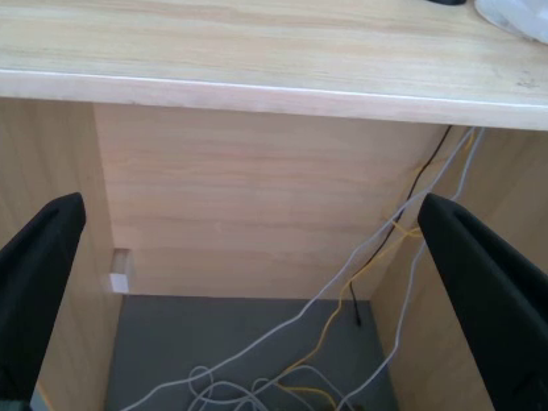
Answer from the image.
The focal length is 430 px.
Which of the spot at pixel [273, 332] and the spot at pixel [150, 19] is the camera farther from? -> spot at pixel [273, 332]
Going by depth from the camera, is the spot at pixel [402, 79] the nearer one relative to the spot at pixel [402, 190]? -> Yep.
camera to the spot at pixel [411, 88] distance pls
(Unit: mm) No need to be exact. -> 306
